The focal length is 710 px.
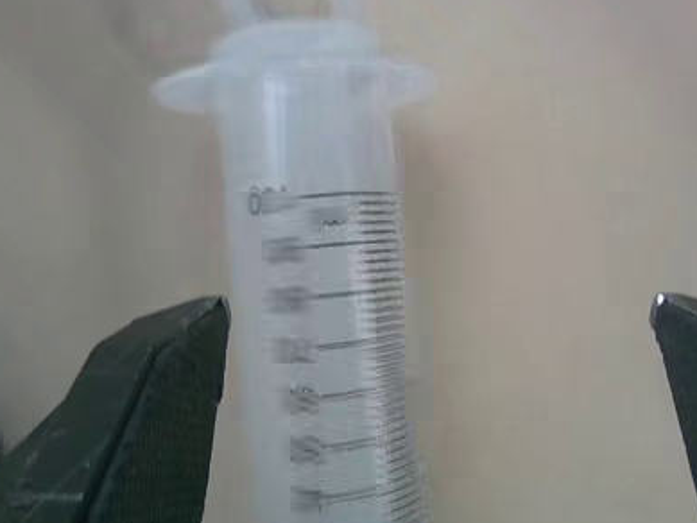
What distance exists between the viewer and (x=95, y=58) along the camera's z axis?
0.474 feet

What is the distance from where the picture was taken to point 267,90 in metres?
0.134

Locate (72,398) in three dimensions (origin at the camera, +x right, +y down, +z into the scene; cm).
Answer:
(-2.7, 1.4, 7.1)

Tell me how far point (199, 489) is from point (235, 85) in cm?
8.2

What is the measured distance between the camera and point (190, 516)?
7.8 cm

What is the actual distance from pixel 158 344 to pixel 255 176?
6.0cm

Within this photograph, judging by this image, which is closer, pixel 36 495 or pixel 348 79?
pixel 36 495

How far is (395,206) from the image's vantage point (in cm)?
13.4

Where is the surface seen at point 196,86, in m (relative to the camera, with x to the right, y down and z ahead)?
(-0.030, -0.034, 0.140)

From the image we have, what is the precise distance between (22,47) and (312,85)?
6.2cm

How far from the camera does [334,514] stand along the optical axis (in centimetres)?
12.3

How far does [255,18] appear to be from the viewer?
146mm

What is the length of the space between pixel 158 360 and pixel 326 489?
0.060 m

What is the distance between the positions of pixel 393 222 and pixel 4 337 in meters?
0.077

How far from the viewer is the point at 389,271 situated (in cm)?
13.1

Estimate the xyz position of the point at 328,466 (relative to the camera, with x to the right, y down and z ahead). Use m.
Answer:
(-0.003, 0.036, 0.124)

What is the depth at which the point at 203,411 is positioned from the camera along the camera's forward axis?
85mm

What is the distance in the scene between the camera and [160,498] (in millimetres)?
70

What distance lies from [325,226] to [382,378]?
0.097 ft
